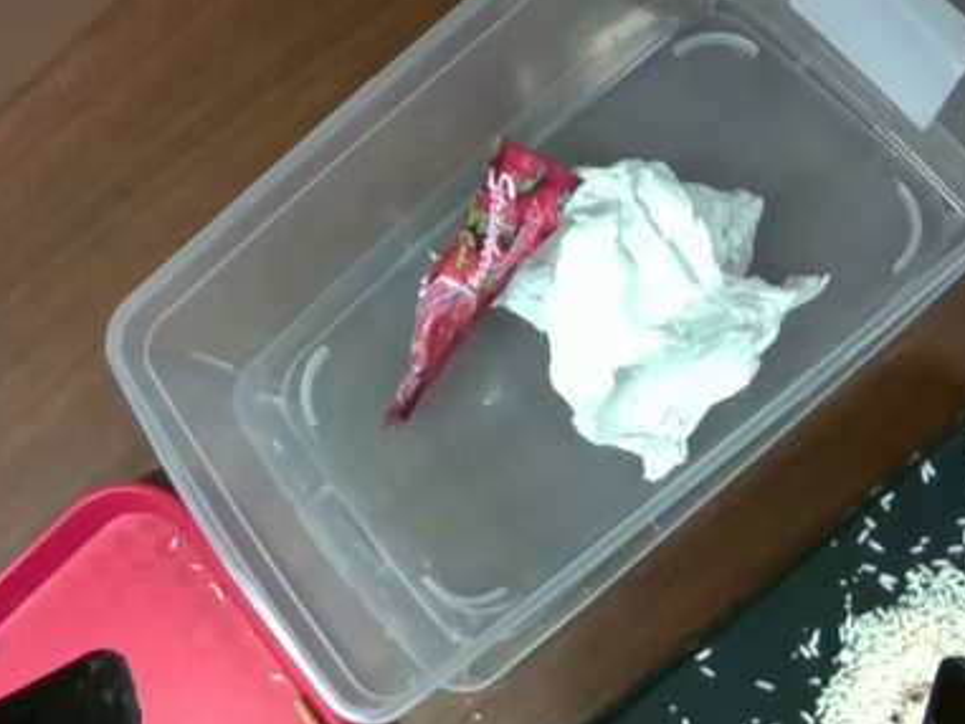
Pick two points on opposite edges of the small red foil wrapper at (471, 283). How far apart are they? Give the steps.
Real size ~ 13.5 cm
Endpoints: (390, 425), (544, 157)
Apparent size = sqrt((544 - 390)**2 + (425 - 157)**2) = 309 px
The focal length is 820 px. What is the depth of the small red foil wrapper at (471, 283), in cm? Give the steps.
Distance from the camera = focal length * real size / apparent size = 820 * 13.5 / 309 = 35.8 cm
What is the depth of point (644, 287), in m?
0.333
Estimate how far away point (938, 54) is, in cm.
30.2
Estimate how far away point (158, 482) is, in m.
0.407
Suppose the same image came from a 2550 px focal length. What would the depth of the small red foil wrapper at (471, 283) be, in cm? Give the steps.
Distance from the camera = focal length * real size / apparent size = 2550 * 13.5 / 309 = 111.4 cm
